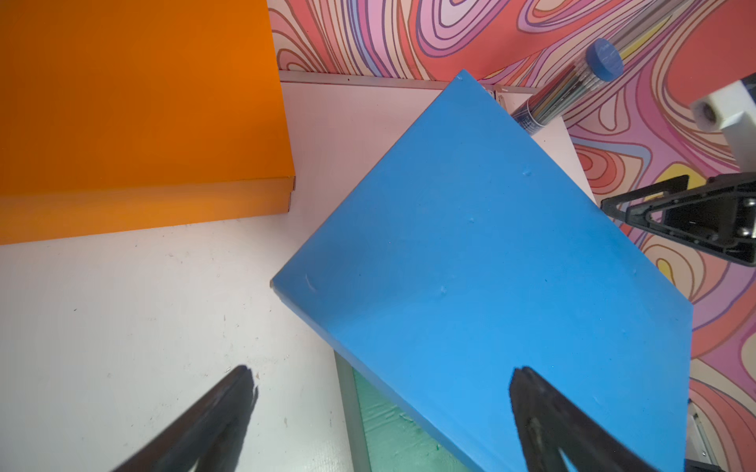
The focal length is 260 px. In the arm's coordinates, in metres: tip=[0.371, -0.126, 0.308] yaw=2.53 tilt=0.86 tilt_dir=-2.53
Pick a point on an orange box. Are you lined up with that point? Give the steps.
Orange box: at (135, 102)
Where the gripper would land, going straight down: (299, 342)
Error right in the image ≈ -0.178 m
Error up in the image ≈ 0.206 m
Image right, in the arm's axes = (cos(yaw), sin(yaw)) = (cos(2.53), sin(2.53)) = (-0.819, 0.574)
Image up, in the arm's axes = (-sin(yaw), cos(yaw)) = (-0.574, -0.819)
Move = error right × image right + error up × image up = -0.178 × (-0.819, 0.574) + 0.206 × (-0.574, -0.819) = (0.028, -0.271) m
Target = tip + move = (0.371, -0.126) + (0.028, -0.271) = (0.399, -0.397) m
Length of the move = √(0.028² + (-0.271)²) = 0.272 m
Lined up (within 0.02 m)? 0.272 ≥ 0.02, so no
